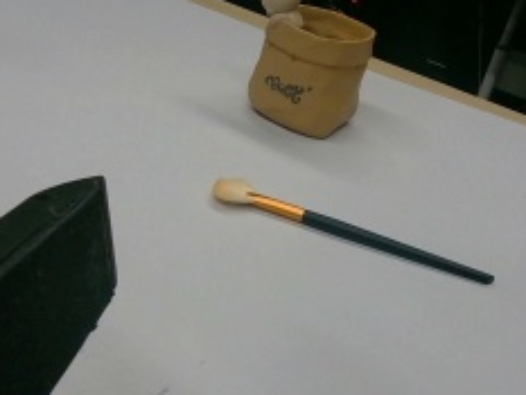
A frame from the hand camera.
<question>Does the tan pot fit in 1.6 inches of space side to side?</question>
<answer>No.</answer>
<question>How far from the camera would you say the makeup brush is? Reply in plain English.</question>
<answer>Close to 11.0 inches.</answer>
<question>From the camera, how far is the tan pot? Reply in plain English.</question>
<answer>I'd say 13.0 inches.</answer>
